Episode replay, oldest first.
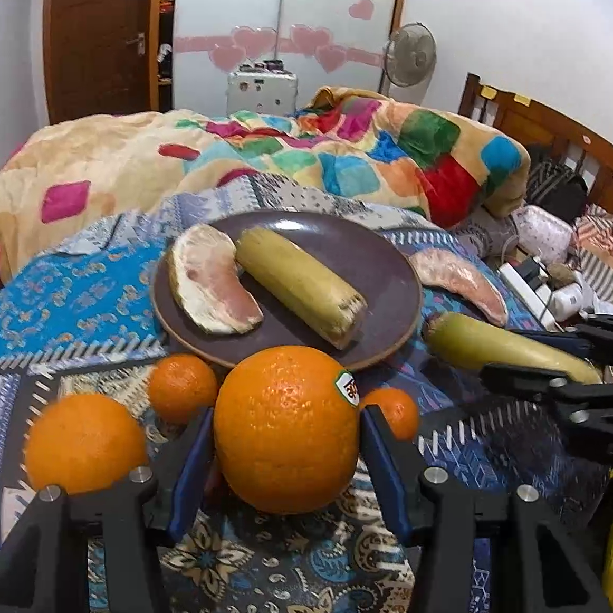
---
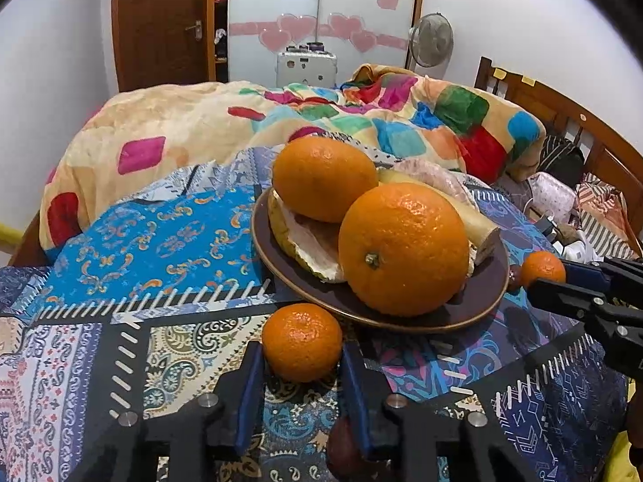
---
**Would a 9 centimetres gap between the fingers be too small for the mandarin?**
No.

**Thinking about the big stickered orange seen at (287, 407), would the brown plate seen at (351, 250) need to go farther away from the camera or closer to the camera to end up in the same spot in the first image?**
closer

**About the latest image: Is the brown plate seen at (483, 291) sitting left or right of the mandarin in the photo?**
right

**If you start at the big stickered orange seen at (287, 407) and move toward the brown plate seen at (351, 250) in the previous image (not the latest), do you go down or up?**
up

